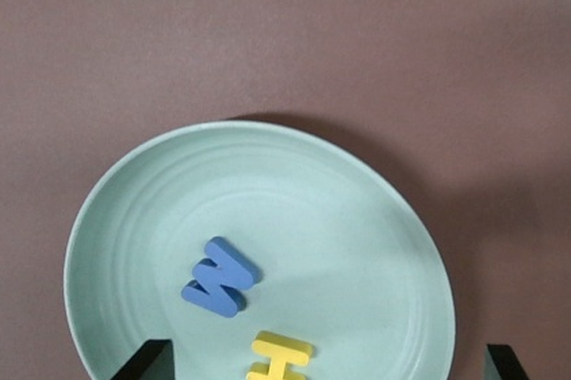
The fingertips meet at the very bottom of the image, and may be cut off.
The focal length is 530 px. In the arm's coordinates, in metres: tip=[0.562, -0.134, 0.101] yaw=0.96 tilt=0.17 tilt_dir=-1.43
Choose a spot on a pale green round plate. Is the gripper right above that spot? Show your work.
Pale green round plate: pixel (353, 284)
Where the gripper would land: (367, 254)
Error right in the picture: about -0.007 m
Error up in the picture: about -0.017 m
Picture right, in the arm's axes = (cos(yaw), sin(yaw)) = (cos(0.96), sin(0.96)) = (0.574, 0.819)
Picture up, in the arm's axes = (-sin(yaw), cos(yaw)) = (-0.819, 0.574)
Move = error right * picture right + error up * picture up = -0.007 * (0.574, 0.819) + (-0.017) * (-0.819, 0.574) = (0.010, -0.015) m
Goal = tip + move = (0.562, -0.134) + (0.010, -0.015) = (0.572, -0.149) m
Distance to move = sqrt(0.010^2 + (-0.015)^2) = 0.018 m
Lined up (within 0.02 m)? 0.018 < 0.02, so yes
